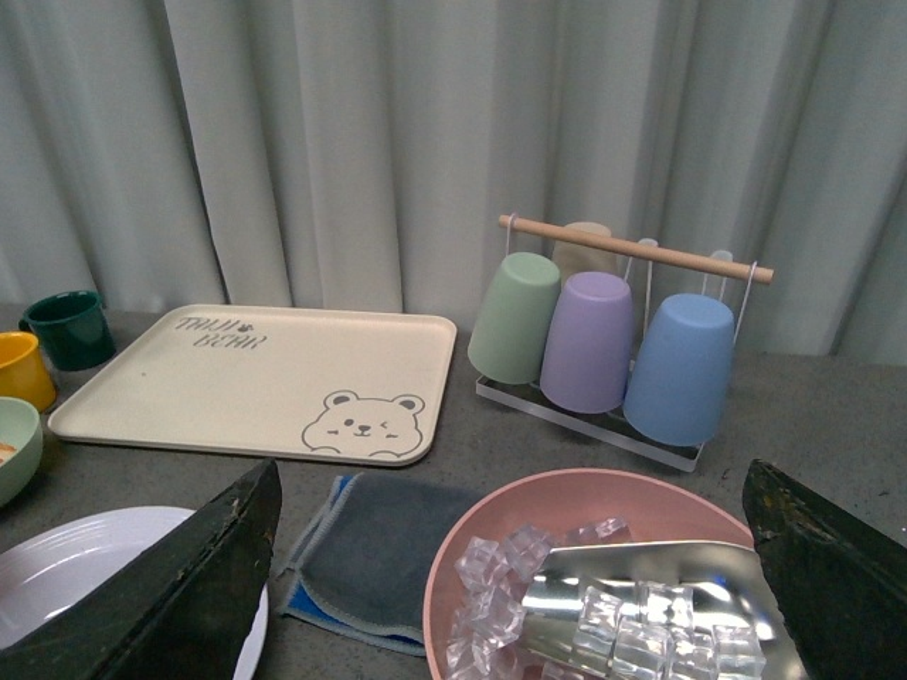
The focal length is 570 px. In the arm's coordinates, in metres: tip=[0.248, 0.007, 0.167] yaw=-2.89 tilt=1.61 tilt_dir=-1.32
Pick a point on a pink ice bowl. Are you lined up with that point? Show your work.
Pink ice bowl: at (581, 496)
Where the gripper would land if lowered straight down: below the image
Gap right in the image ≈ 0.067 m
Gap up in the image ≈ 0.197 m
Image right, in the arm's axes = (cos(yaw), sin(yaw)) = (cos(-2.89), sin(-2.89)) = (-0.969, -0.249)
Image up, in the arm's axes = (-sin(yaw), cos(yaw)) = (0.249, -0.969)
Move = gap right × image right + gap up × image up = 0.067 × (-0.969, -0.249) + 0.197 × (0.249, -0.969) = (-0.016, -0.208) m
Target = tip + move = (0.248, 0.007) + (-0.016, -0.208) = (0.232, -0.201) m
Length of the move = √((-0.016)² + (-0.208)²) = 0.209 m
Lined up (within 0.02 m)? 0.209 ≥ 0.02, so no
